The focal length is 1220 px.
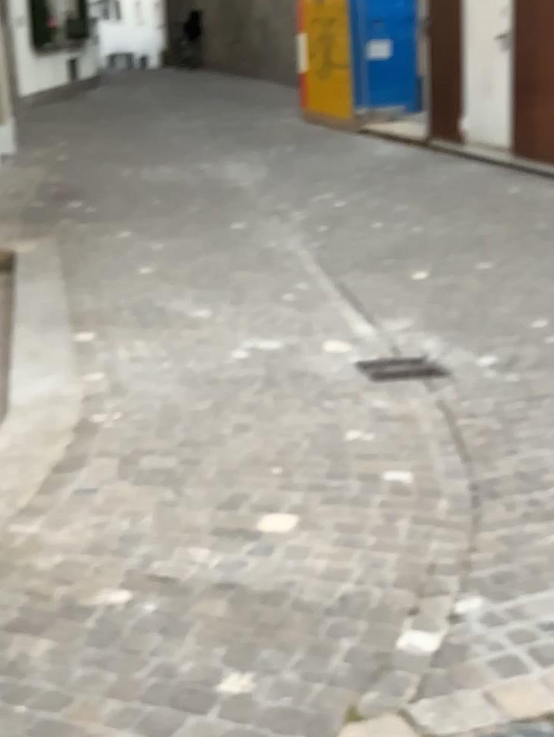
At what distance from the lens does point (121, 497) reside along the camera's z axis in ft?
13.6

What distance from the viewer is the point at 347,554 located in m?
3.68

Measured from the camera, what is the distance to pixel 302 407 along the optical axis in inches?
196

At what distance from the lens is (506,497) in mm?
4062

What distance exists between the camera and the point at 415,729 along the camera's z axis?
275cm

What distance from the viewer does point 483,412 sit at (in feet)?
16.0

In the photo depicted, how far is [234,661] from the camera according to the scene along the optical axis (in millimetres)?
3065

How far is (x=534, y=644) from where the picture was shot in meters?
3.11

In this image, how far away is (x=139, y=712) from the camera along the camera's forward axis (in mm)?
2826
